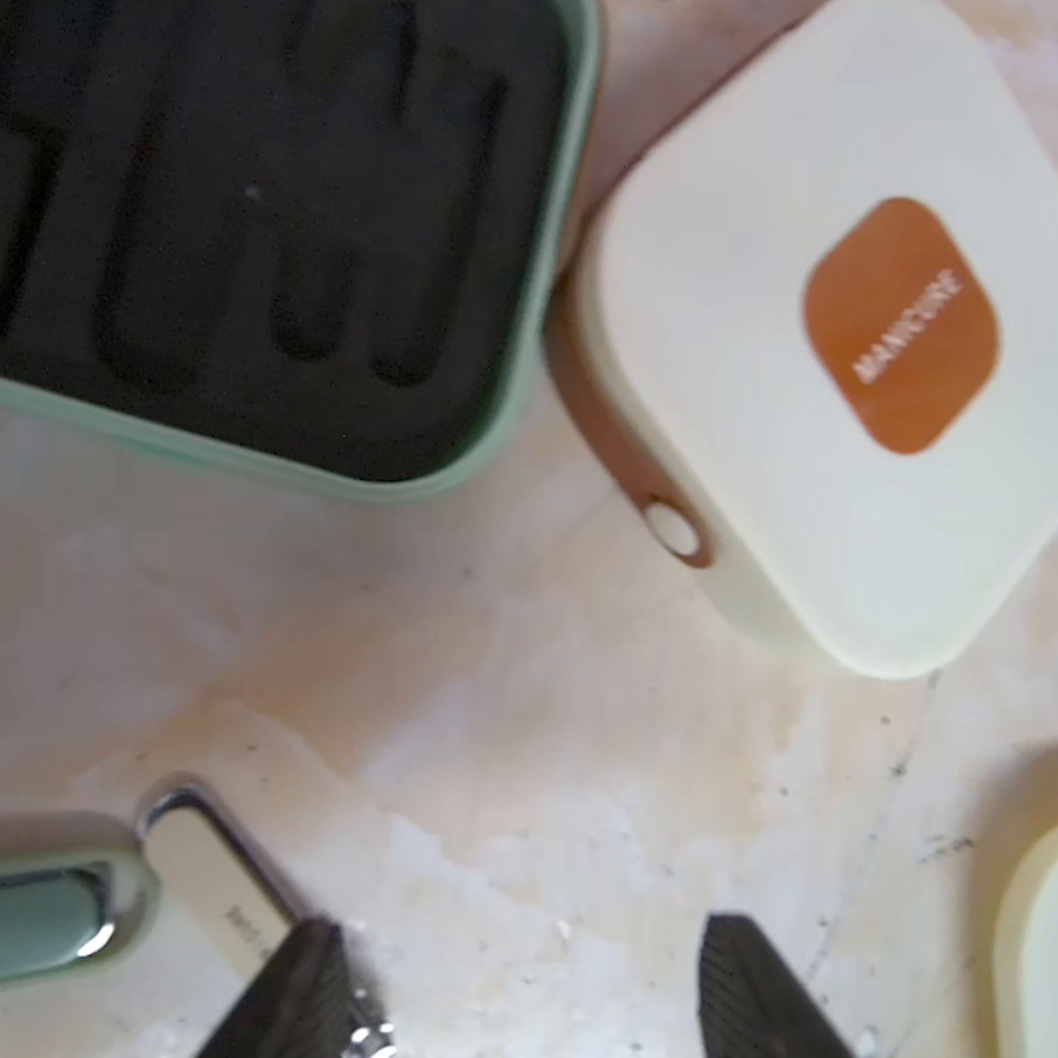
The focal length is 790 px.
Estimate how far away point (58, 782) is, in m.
0.126
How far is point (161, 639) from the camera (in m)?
0.131
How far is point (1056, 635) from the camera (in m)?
0.190
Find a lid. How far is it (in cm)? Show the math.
Position in the image: (861, 340)
Edge pixels: (704, 105), (1044, 542)
Apparent size = √((1044 - 704)² + (542 - 105)²) = 554 px
Actual size ≈ 10.1 cm
Depth = focal length · actual size / apparent size = 790 · 10.1 / 554 = 14.4 cm
